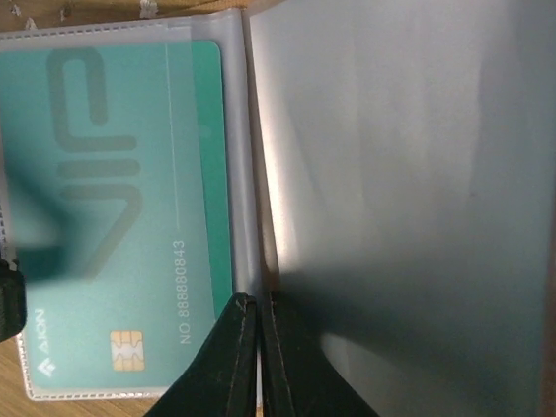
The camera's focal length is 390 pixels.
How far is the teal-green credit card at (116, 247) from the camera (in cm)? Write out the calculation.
True size ≈ 8.6 cm
Endpoints: (106, 46), (124, 391)
Size in pixels = √((124 - 106)² + (391 - 46)²) = 345 px
Depth = focal length × true size / size in pixels = 390 × 8.6 / 345 = 9.7 cm
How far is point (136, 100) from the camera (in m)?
0.091
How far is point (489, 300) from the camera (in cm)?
7.2
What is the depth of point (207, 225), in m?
0.093
